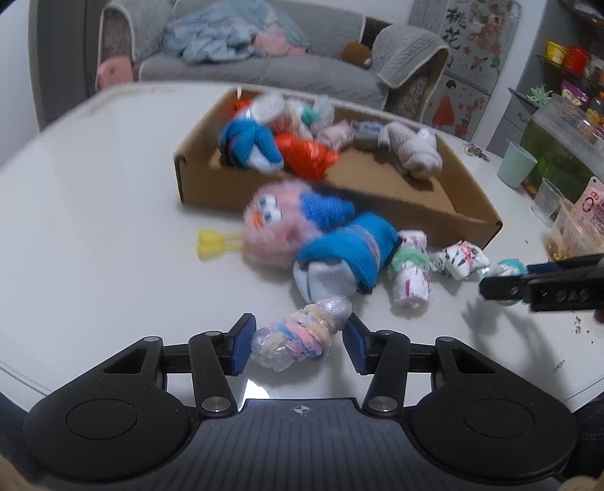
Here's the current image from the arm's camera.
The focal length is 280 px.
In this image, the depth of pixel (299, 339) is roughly 0.129 m.
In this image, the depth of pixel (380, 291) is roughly 0.215 m.
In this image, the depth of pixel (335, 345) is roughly 0.178 m.
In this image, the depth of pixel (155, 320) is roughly 0.164 m.
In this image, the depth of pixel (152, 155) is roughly 0.287 m.
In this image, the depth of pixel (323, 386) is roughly 0.158 m.
